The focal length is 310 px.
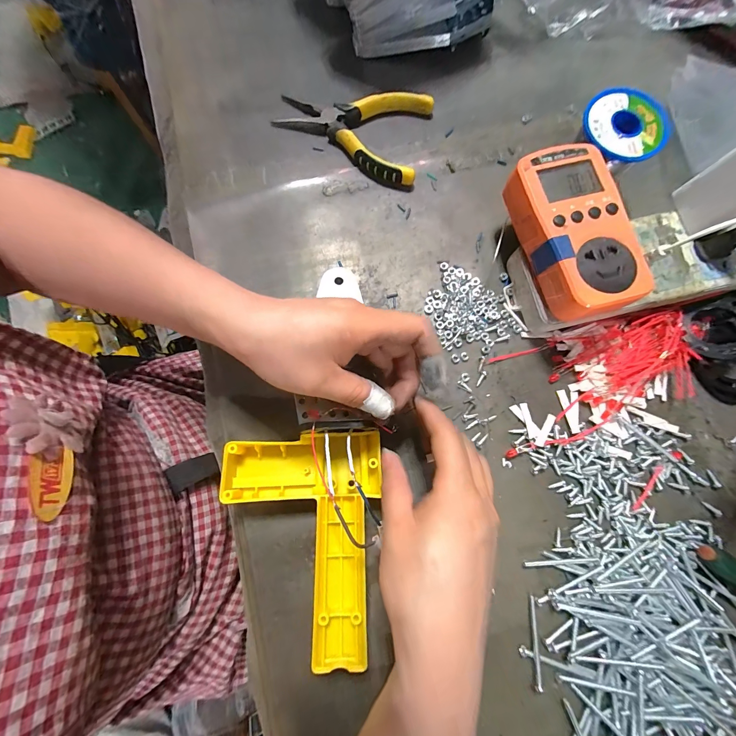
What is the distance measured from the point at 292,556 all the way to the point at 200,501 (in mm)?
107

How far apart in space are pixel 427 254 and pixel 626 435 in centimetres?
22.8

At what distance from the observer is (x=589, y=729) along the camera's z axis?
0.224 metres

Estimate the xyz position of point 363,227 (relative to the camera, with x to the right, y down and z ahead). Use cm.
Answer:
(-0.4, -13.1, 29.3)

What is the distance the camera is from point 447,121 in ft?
1.046

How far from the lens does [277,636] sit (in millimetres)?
234

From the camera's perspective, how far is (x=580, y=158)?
0.777ft

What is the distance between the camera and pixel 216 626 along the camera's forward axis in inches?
12.09

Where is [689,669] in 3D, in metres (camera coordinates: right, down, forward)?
(0.230, 0.216, 0.225)

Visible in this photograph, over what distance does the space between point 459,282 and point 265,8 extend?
14.30 inches

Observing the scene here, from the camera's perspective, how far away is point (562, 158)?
23.6 cm

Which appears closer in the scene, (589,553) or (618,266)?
(618,266)

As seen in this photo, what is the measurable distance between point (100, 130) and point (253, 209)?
1466mm

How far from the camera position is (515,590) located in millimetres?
243

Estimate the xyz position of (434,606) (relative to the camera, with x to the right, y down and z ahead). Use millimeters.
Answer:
(30, 106, 140)

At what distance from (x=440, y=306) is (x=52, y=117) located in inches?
69.57

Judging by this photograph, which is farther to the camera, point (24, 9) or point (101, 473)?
point (24, 9)

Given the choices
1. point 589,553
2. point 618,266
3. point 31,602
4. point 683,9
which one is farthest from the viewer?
point 683,9

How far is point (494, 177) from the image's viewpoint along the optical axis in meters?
0.308

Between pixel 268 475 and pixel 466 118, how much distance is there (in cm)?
38.9

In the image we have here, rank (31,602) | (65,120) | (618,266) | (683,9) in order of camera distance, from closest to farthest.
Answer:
(31,602), (618,266), (683,9), (65,120)

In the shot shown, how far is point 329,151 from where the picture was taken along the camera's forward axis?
1.009 feet
